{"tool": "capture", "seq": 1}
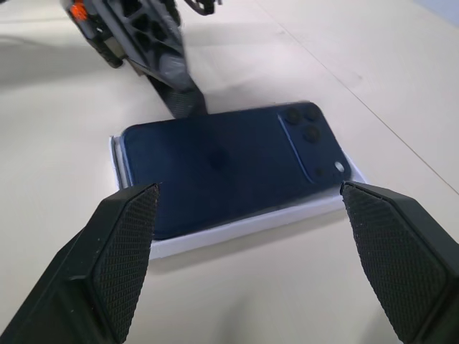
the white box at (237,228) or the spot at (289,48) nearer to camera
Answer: the white box at (237,228)
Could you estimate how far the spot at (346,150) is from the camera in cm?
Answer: about 23.9 centimeters
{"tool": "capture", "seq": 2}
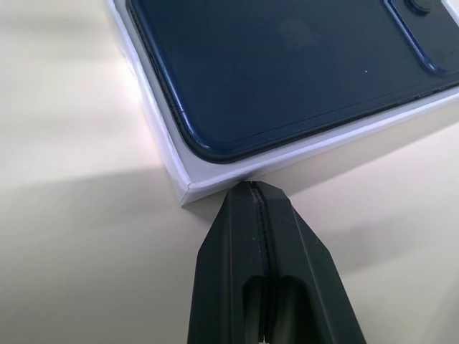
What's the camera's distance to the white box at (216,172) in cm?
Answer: about 8.4 centimeters
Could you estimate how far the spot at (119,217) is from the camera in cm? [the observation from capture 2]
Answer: about 9.2 centimeters
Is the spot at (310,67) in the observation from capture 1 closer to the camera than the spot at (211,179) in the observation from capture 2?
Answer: no
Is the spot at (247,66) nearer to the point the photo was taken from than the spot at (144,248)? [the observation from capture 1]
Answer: no
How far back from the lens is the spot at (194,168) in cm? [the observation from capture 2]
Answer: about 8.3 centimeters
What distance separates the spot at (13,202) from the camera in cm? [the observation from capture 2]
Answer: about 8.4 centimeters
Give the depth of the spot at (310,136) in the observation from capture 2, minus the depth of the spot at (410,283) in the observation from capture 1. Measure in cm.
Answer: 3.7 centimeters
